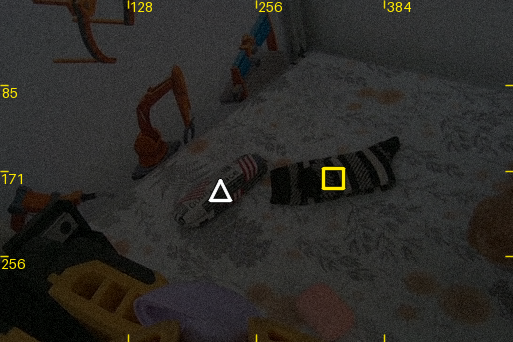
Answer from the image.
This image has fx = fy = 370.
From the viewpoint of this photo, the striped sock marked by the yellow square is 50.6 centimetres away.
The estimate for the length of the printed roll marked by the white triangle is 16.0 centimetres.
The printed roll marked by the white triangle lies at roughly 54.0 centimetres from the camera.
